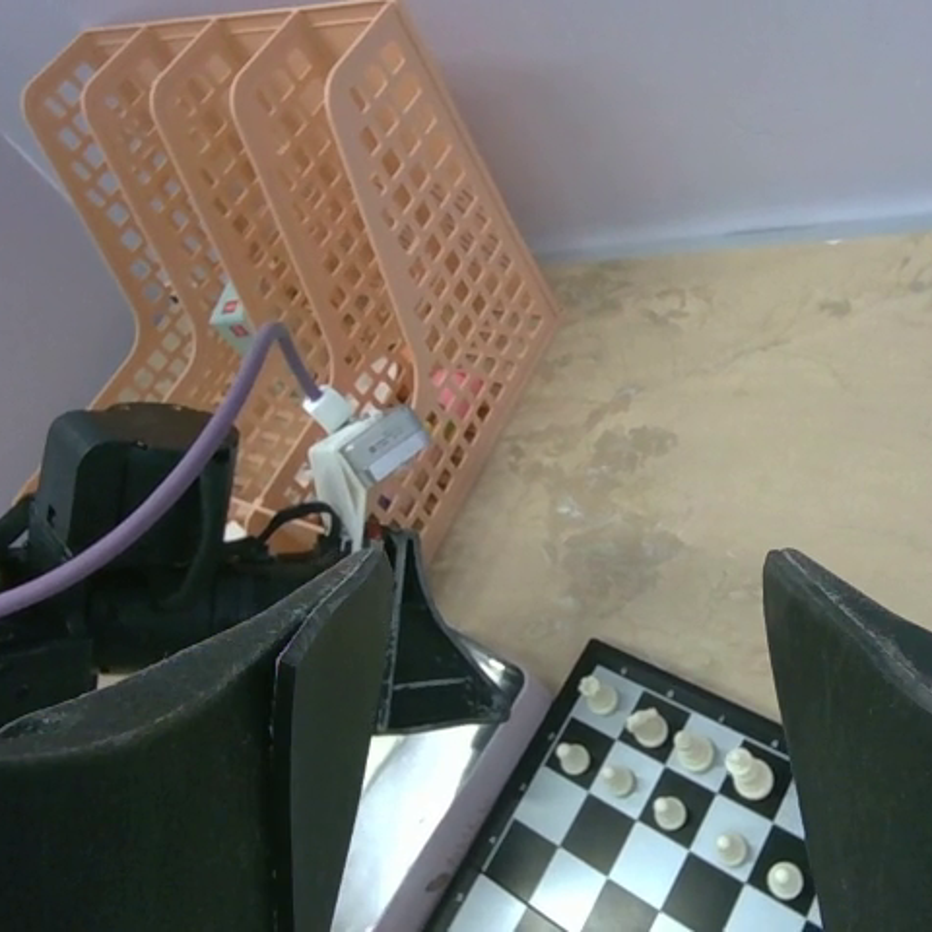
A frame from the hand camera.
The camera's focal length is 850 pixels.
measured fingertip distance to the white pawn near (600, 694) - 34.4 centimeters
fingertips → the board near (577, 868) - 34.3 centimeters
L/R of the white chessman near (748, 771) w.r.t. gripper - Right
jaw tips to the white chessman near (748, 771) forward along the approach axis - 6.1 centimeters
